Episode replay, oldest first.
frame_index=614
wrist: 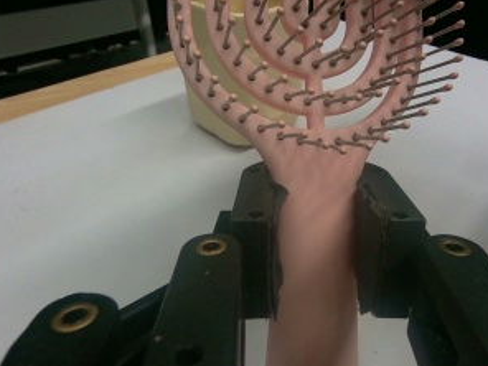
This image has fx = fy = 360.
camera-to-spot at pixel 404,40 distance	8.5 cm
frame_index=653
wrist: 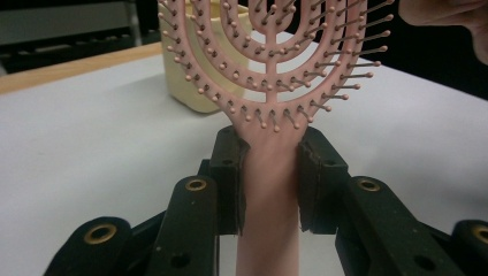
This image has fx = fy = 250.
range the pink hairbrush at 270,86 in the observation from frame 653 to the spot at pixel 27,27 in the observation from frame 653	175.2 cm
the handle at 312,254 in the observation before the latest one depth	8.9 cm
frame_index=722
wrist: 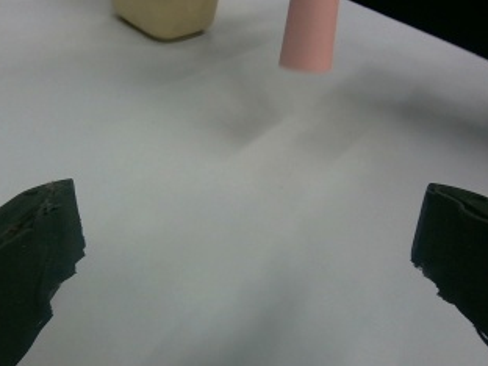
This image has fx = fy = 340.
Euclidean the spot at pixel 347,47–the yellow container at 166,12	22.6 cm
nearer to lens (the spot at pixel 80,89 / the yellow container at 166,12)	the spot at pixel 80,89
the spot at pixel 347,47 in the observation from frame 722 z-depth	40.9 cm
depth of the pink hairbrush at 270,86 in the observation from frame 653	8.7 cm
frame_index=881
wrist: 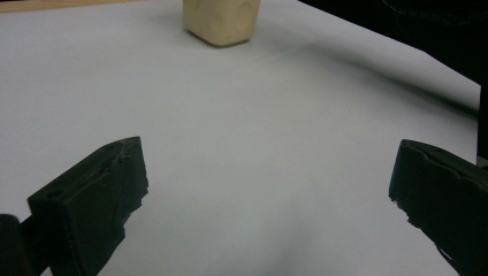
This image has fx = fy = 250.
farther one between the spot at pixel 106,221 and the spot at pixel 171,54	the spot at pixel 171,54
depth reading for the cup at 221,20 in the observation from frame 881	30.4 cm
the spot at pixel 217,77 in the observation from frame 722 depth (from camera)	28.9 cm
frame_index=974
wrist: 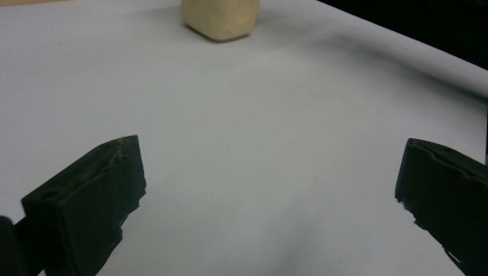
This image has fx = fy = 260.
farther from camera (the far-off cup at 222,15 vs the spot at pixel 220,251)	the far-off cup at 222,15
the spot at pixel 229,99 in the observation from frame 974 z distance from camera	24.9 cm
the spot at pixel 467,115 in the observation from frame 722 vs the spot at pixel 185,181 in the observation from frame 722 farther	the spot at pixel 467,115 in the observation from frame 722
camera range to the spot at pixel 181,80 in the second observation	28.2 cm
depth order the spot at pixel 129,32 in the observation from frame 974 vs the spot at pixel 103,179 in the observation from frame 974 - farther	the spot at pixel 129,32 in the observation from frame 974
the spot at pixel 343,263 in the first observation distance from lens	8.9 cm
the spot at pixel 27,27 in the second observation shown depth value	129.4 cm
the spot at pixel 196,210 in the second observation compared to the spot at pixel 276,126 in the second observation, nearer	the spot at pixel 196,210 in the second observation
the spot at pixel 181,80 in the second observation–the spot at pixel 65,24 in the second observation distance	157.5 cm
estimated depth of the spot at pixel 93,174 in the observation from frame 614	28.6 cm
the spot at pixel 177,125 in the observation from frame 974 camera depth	20.9 cm
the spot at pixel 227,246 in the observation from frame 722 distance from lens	17.6 cm
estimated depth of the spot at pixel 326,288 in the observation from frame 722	17.6 cm
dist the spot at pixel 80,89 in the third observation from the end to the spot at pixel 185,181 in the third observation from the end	10.9 cm
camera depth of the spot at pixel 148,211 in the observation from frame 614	25.3 cm
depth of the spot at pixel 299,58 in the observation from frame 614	7.5 cm
